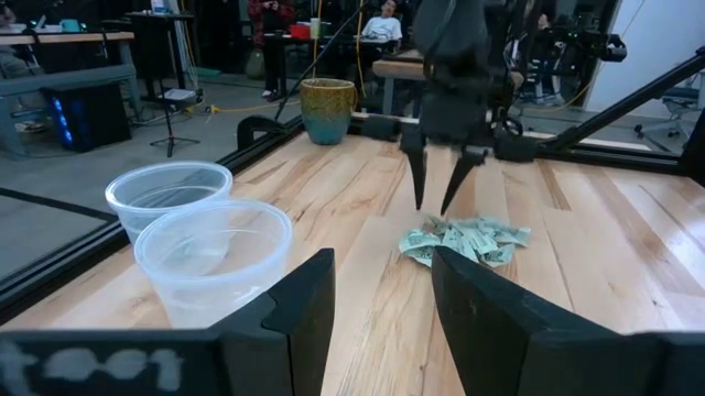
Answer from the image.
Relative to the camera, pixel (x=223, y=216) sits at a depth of 0.29 m.
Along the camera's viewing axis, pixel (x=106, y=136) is 2.96 m out.
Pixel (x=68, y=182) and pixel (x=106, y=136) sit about 0.77 m from each other.
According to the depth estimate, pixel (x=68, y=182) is 2.34 m from the camera.
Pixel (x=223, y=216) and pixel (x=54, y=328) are 0.16 m apart.
